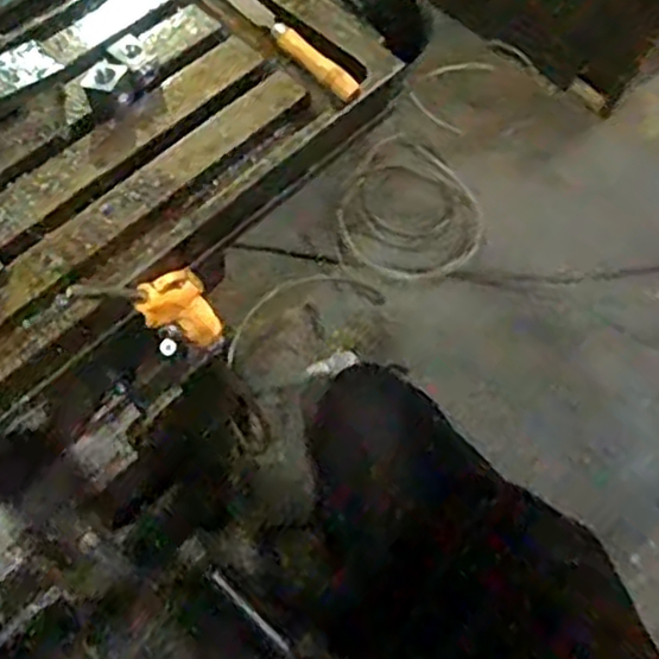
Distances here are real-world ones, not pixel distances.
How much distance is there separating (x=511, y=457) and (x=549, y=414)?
102 millimetres

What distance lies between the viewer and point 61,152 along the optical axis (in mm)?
536

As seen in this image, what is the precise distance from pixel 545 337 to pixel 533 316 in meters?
0.042

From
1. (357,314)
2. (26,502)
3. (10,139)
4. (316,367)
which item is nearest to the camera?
(10,139)

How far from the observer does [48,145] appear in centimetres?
54.2

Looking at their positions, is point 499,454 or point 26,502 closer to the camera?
point 26,502

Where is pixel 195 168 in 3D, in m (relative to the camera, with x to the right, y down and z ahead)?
(-0.092, -0.112, 0.547)

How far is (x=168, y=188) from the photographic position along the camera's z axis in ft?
1.775

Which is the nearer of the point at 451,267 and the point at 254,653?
the point at 254,653

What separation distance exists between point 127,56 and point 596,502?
1123 mm

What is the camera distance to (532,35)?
1.791 m

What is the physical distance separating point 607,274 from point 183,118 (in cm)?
118.1

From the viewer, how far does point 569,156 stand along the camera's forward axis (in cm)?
181.0

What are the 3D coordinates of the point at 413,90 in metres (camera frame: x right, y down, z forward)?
(0.186, -0.519, 1.738)

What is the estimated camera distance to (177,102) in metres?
0.572

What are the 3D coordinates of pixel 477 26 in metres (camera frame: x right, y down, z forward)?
(0.346, -0.697, 1.836)

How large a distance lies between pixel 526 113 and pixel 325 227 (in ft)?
1.868

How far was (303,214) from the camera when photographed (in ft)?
5.023

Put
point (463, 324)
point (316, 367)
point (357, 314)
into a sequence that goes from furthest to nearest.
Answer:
point (463, 324), point (357, 314), point (316, 367)

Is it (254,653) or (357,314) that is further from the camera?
(357,314)

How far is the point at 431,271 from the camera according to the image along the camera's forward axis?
152.0 cm

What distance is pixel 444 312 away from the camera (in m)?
1.506

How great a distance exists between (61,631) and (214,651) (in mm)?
113
